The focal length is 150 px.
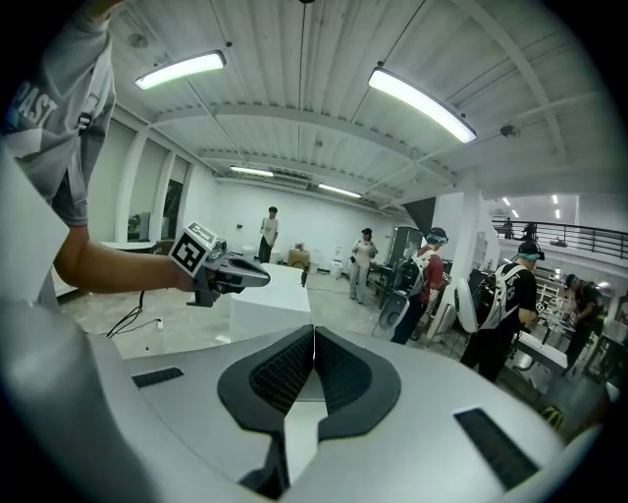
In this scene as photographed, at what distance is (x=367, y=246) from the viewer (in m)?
3.031

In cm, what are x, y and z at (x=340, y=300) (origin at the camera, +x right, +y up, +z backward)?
(55.2, -98.3, -311.2)

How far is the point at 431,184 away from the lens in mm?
2492

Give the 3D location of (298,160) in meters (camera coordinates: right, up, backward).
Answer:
(-0.373, 2.246, -3.203)

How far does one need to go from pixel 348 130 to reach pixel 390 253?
4.489 metres

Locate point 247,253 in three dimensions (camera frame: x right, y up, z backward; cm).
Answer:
(-214.4, 2.1, -455.2)

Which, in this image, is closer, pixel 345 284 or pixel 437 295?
pixel 437 295

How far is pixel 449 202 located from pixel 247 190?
5.588 meters

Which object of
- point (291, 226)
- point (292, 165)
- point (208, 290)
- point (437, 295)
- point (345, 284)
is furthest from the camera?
point (291, 226)

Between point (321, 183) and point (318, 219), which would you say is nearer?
point (321, 183)

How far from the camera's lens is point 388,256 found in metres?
5.186

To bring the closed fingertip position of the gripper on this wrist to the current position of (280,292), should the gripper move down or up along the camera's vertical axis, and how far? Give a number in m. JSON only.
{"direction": "down", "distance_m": 0.356}

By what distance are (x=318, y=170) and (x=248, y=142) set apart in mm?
1699

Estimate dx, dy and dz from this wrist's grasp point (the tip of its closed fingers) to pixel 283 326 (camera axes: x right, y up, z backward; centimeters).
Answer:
(-28.7, -62.3, -119.7)

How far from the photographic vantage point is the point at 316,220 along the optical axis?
4948mm

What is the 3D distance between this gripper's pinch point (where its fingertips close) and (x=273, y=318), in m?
1.337

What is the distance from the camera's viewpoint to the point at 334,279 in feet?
15.339

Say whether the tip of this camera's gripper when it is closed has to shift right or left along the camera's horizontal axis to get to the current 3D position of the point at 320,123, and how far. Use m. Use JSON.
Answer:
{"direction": "right", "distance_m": 0.087}

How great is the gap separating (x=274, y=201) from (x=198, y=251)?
16.297 ft

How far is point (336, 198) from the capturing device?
15.094 feet

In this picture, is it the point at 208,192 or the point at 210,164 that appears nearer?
the point at 210,164

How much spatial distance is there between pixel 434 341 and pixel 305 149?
165.35 inches

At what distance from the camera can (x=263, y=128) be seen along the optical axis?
2.083 meters

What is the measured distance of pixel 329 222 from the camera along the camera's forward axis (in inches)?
196.76

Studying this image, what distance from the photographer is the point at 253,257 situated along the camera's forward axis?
4.787 meters

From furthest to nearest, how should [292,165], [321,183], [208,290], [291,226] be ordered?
[291,226] > [321,183] > [292,165] > [208,290]

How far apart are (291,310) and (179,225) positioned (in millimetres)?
4188
